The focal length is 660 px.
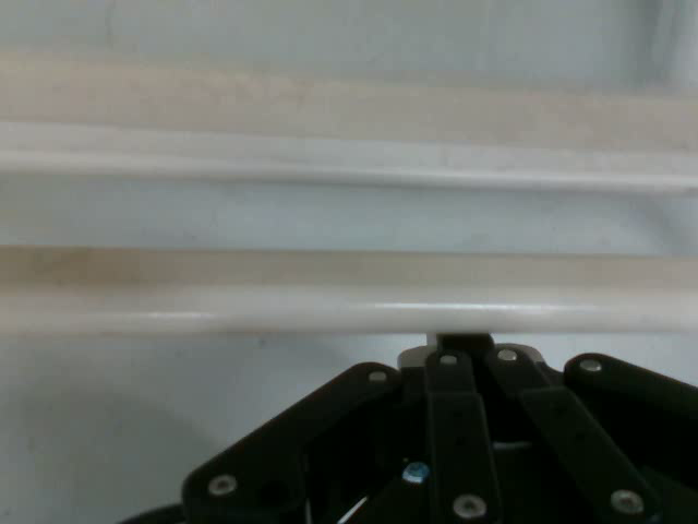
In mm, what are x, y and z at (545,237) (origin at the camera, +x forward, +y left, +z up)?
(307, -91, 11)

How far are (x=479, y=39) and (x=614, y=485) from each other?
0.811ft

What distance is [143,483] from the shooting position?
0.263 meters

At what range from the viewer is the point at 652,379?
5.50 inches

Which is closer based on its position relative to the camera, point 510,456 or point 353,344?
point 510,456

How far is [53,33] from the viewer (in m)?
0.274

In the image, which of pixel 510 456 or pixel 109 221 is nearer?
pixel 510 456

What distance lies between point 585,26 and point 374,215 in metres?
0.135

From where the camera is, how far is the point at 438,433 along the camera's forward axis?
4.41 inches

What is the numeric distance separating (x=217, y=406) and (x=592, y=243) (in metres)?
0.185

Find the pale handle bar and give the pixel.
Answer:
(328, 311)

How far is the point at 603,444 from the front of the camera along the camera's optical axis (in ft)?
0.352

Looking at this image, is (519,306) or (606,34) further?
(606,34)

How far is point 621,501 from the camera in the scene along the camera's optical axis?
0.093 metres

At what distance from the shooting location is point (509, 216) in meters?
0.304

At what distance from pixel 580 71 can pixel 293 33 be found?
5.32 inches

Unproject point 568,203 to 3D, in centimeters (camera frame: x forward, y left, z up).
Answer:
(30.9, -10.2, 2.7)

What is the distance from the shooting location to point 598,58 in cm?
31.3
